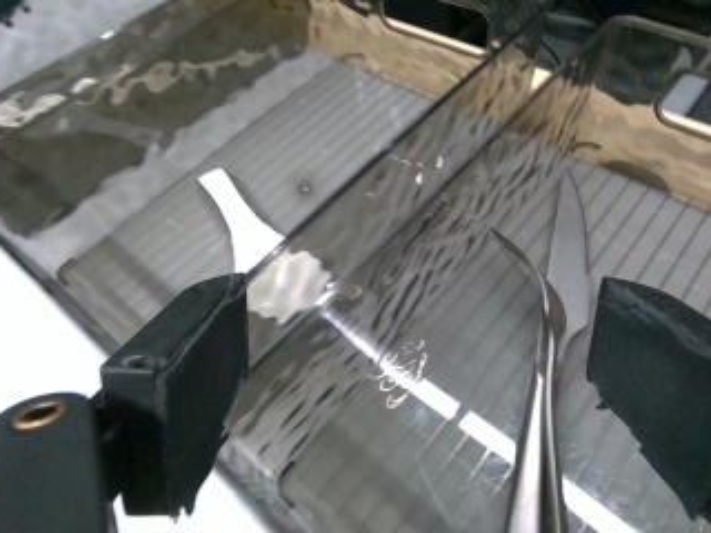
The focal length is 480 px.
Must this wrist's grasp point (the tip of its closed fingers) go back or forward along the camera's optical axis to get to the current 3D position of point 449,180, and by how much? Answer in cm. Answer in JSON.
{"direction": "forward", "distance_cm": 6.9}

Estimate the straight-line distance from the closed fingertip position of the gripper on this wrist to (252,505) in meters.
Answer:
0.067

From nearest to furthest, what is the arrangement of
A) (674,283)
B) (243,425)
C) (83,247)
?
(243,425) < (674,283) < (83,247)

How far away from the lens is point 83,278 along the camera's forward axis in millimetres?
268

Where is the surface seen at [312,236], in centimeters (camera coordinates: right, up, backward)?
(-1.5, 1.1, -17.5)

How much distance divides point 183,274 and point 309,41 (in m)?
0.202

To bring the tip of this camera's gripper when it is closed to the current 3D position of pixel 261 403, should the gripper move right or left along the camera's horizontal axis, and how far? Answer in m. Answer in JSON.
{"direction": "left", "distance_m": 0.042}

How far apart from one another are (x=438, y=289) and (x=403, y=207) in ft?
0.139

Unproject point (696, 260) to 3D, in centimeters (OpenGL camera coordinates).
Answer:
(16.7, 0.3, -22.9)

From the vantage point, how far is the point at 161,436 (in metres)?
0.064

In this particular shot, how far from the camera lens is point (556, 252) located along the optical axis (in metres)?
0.238

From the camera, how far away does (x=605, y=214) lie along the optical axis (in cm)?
25.2

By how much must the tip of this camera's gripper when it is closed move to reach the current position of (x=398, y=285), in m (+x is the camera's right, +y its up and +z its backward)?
(0.005, -0.001, -0.078)

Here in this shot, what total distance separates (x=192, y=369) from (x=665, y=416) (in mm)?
73

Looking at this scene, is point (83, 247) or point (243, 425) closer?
point (243, 425)

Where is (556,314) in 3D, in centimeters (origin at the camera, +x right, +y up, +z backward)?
(9.2, -2.2, -21.7)

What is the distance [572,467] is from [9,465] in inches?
7.34

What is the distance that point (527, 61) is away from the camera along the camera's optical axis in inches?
9.95

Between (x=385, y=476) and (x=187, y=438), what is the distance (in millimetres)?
137

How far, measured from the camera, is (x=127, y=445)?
64 mm

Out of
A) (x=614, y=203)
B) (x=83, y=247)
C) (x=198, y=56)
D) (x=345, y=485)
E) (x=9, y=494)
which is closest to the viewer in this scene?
(x=9, y=494)

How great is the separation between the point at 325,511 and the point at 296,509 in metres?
0.011

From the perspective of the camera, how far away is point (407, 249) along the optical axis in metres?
0.180

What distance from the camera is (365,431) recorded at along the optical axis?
0.200 m

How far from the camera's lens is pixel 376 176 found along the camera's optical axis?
18.9cm

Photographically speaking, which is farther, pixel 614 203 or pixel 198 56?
pixel 198 56
